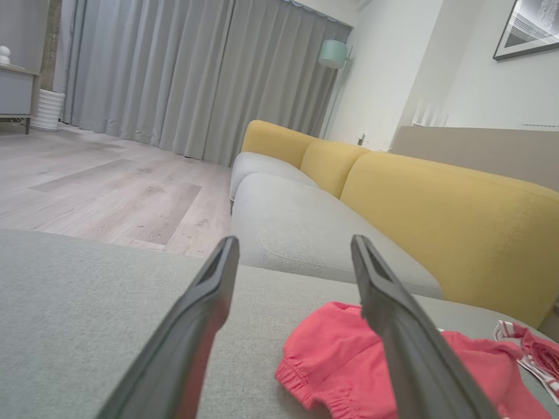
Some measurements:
[INFO] depth of the yellow backrest at (443, 221): 3 feet
[INFO] the spot at pixel (139, 107) camera depth: 11 feet
[INFO] depth of the spot at pixel (207, 54): 11 feet
[INFO] measured distance the yellow backrest at (443, 221) to the spot at pixel (232, 34): 11 feet
[INFO] relative depth the spot at pixel (421, 145) wrt the spot at pixel (411, 209): 2 feet
[INFO] the spot at pixel (232, 34) distance from viewpoint: 11 feet
